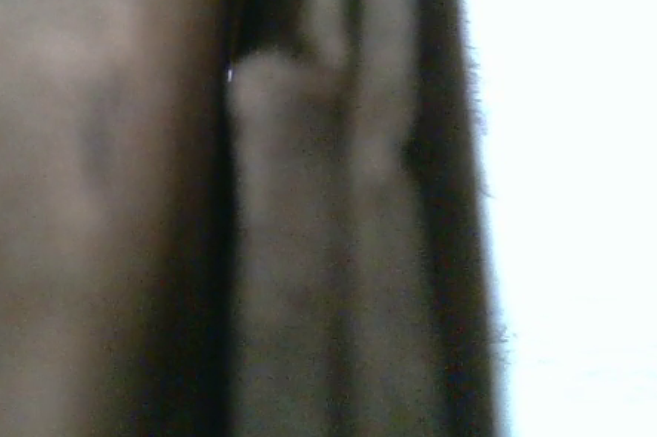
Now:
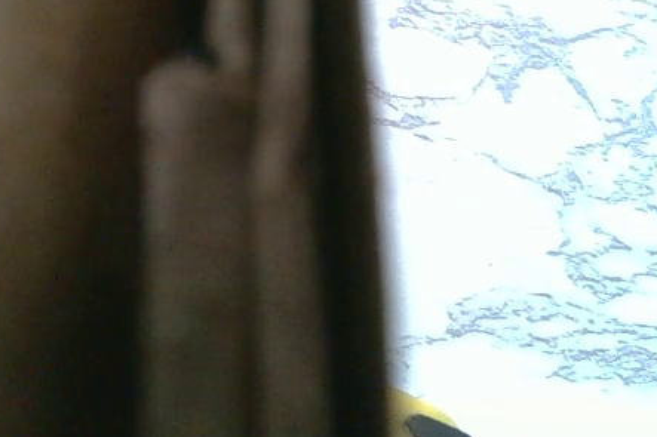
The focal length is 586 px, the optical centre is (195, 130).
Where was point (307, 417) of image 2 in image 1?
on the gripper
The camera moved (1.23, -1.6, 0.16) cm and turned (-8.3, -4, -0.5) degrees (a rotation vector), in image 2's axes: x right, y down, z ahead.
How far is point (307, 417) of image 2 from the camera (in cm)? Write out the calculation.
Same point in image 1: it moves with the camera, so can't triangulate
Estimated depth ~ 7.1 cm
